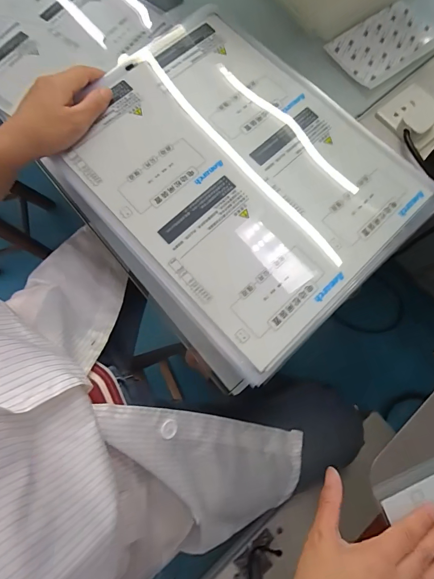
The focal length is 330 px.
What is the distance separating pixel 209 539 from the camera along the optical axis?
0.45 metres

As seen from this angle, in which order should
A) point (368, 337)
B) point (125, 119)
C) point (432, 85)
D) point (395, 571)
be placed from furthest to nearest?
point (368, 337)
point (432, 85)
point (125, 119)
point (395, 571)

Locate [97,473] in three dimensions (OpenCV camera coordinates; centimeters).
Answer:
(-8.7, 13.7, 27.4)

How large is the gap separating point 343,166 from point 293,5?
0.24m

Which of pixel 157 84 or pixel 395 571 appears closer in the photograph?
pixel 395 571

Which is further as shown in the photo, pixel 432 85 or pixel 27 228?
pixel 27 228

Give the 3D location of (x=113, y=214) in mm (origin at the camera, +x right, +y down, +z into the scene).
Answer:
(-109, -83, 364)

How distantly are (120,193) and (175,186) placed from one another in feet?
0.20

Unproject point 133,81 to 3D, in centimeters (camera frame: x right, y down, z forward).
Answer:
(-9.9, -25.4, 39.3)

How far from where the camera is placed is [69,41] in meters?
0.54

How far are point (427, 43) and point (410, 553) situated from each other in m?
0.65

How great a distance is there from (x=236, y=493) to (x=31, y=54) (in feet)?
2.31

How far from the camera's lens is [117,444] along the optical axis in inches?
13.31

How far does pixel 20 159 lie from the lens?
37.3 centimetres

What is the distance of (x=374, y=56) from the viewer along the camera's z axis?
45.6 cm

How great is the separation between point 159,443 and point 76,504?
0.439 ft

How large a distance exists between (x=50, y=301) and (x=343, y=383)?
997 millimetres

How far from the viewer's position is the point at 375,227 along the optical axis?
1.089 ft

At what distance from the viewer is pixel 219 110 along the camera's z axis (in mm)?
383

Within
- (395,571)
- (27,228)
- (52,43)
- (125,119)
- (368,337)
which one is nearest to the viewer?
(395,571)

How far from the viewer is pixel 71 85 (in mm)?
365

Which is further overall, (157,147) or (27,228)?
(27,228)

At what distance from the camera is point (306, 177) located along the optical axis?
348 mm
